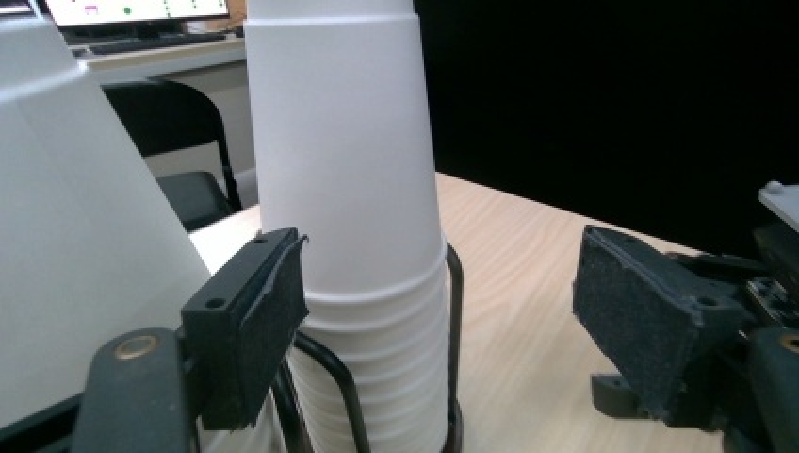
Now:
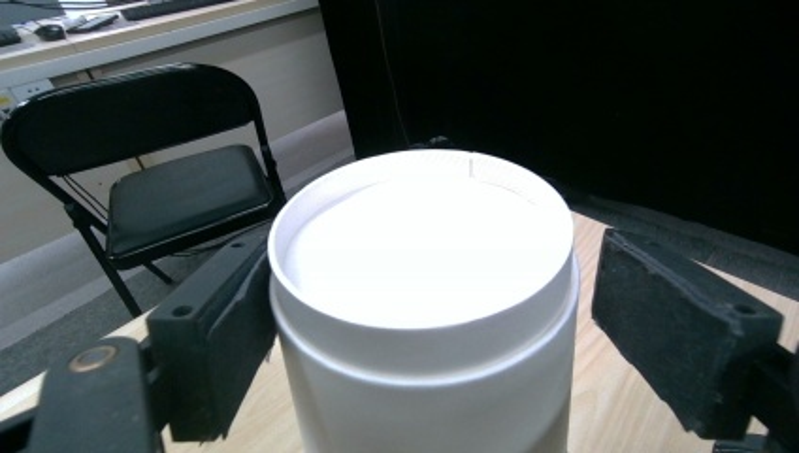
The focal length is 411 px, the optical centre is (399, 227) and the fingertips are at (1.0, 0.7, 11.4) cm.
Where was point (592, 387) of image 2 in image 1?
[506, 301]
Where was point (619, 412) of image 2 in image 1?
[523, 319]
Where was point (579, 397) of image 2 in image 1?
[495, 308]
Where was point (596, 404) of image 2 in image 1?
[508, 312]
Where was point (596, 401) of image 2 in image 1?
[509, 310]
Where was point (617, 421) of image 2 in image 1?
[524, 322]
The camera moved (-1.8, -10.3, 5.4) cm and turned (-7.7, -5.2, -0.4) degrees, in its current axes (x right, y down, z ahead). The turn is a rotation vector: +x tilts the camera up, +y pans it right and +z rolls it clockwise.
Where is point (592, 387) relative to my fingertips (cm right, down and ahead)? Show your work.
Same point in image 1: (506, 301)
Lens distortion: small
With the camera's turn undone = (506, 301) rotated by (7.7, 5.2, 0.4) degrees = (545, 247)
Disparity in y = 247 - 387 = -140 px
Pixels from centre = 247 - 227 = 20 px
Depth = (focal length · move down - pixels from centre · move ahead) / disparity = (411 · (-10.3) - 20 · 5.4) / (-140) = (-4233.3 - 108) / (-140) = -4341.3 / (-140) = 31.0 cm
Right of the camera ≈ 14.7 cm
Down from the camera ≈ 12.2 cm
Offset = (right, down, depth) - fingertips = (14.7, 12.2, 31.0) - (1.0, 0.7, 11.4) = (13.7, 11.5, 19.6) cm
Between the fingers? no
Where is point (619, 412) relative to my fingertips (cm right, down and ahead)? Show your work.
Same point in image 1: (523, 319)
Lens distortion: small
With the camera's turn undone = (523, 319) rotated by (7.7, 5.2, 0.4) degrees = (561, 265)
Disparity in y = 265 - 412 = -147 px
Pixels from centre = 265 - 227 = 38 px
Depth = (focal length · move down - pixels from centre · move ahead) / disparity = (411 · (-10.3) - 38 · 5.4) / (-147) = (-4233.3 - 205.2) / (-147) = -4438.5 / (-147) = 30.2 cm
Right of the camera ≈ 16.3 cm
Down from the camera ≈ 13.8 cm
Offset = (right, down, depth) - fingertips = (16.3, 13.8, 30.2) - (1.0, 0.7, 11.4) = (15.3, 13.1, 18.8) cm
Between the fingers? no
